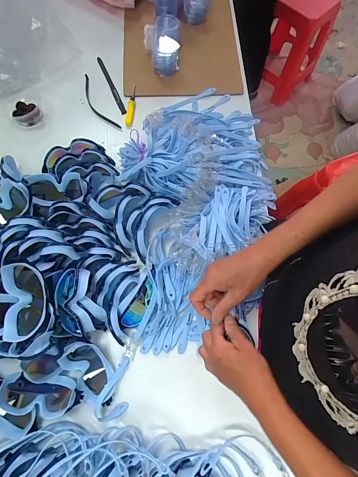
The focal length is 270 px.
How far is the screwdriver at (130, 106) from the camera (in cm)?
74.2
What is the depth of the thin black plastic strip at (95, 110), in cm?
74.4
